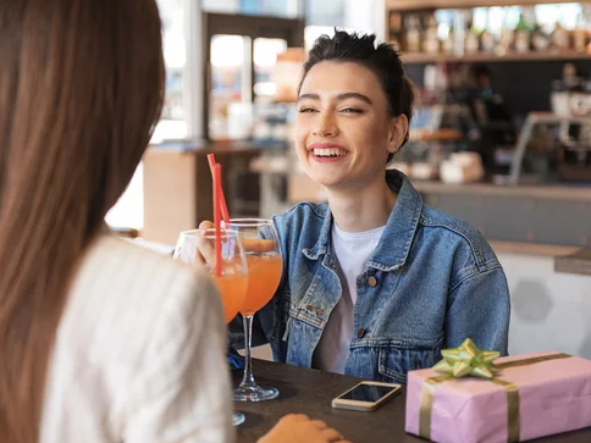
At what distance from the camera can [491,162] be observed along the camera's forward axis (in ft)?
20.9

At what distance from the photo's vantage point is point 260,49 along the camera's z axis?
28.2 feet

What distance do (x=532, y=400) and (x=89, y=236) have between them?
69cm

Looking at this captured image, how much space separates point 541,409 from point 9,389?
75 cm

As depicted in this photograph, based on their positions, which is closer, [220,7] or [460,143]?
[460,143]

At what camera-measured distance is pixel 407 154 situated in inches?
230

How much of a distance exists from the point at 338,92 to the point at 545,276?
322 centimetres

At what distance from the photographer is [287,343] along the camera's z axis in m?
1.96

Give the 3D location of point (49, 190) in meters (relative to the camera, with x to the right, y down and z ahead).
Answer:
(-0.22, -0.03, 0.88)

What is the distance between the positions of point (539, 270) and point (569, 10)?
1.85 metres

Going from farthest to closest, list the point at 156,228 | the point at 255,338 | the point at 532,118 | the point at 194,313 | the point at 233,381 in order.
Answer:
the point at 156,228 > the point at 532,118 > the point at 255,338 > the point at 233,381 > the point at 194,313

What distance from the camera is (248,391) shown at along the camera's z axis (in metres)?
1.54

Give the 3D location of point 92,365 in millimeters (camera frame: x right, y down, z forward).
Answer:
(-184, 130, 874)

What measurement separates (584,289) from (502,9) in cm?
210

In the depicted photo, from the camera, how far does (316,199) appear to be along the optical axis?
652 cm

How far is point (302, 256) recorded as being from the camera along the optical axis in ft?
6.57

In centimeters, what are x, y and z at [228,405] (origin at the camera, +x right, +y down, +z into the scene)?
(-6, 17, 89)

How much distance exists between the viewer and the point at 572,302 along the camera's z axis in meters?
4.88

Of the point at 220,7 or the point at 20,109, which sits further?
the point at 220,7

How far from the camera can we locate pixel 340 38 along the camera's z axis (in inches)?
81.8

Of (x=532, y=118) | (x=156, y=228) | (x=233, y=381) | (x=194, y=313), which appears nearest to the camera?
(x=194, y=313)

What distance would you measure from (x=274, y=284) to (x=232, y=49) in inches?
274

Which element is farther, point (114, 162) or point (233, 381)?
point (233, 381)
